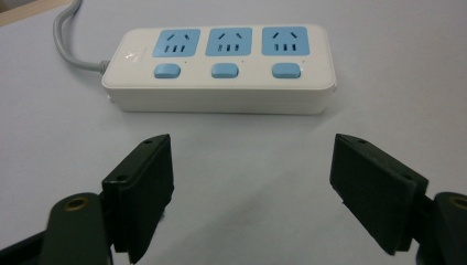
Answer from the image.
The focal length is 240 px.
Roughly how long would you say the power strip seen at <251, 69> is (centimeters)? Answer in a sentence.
The overall length of the power strip seen at <251, 69> works out to 16.5 centimeters.
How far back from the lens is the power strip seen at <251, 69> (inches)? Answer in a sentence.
Seen from the camera, the power strip seen at <251, 69> lies at a depth of 6.6 inches.
